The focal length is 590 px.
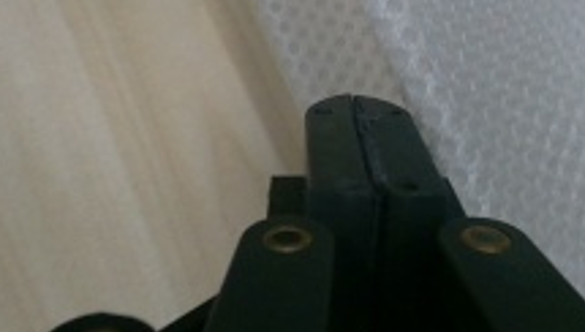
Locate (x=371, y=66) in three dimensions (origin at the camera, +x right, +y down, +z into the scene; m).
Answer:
(0.014, -0.018, 0.107)

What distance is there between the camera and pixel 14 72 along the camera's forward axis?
0.138 metres

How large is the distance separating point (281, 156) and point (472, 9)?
52mm

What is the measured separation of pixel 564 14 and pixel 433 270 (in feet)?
0.292

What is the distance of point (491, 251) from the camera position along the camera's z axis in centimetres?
6.3

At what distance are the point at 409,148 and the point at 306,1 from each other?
0.055m

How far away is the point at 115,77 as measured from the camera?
0.451 feet

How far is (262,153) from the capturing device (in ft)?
0.446

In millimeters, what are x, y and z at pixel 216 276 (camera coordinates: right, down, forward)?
(-17, 24, 134)

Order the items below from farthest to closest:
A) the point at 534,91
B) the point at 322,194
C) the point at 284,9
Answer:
the point at 284,9 > the point at 534,91 > the point at 322,194

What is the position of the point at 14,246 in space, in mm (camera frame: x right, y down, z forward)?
(-62, 18, 135)

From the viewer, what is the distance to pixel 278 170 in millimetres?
136

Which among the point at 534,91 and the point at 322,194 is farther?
the point at 534,91

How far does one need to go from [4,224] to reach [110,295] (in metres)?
0.029

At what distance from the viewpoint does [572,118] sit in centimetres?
11.4

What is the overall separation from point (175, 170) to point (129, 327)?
0.271 ft

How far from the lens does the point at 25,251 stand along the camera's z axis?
0.444 ft

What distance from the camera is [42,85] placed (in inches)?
5.41

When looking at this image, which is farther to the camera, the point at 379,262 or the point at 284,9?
the point at 284,9

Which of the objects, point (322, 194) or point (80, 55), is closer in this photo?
point (322, 194)

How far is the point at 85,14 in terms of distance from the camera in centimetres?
13.8

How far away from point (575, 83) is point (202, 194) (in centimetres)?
8.3

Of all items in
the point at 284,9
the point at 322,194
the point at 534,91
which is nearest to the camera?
the point at 322,194
